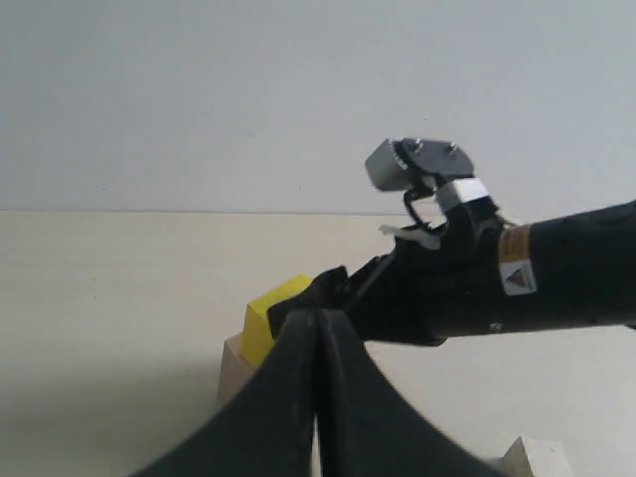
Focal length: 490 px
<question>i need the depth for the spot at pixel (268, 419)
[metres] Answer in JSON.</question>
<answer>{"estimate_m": 0.071}</answer>
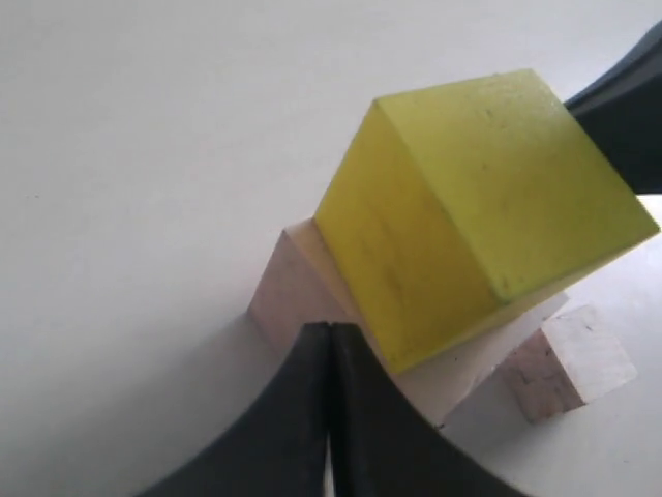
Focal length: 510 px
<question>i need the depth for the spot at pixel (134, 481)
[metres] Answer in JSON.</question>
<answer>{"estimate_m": 0.191}</answer>
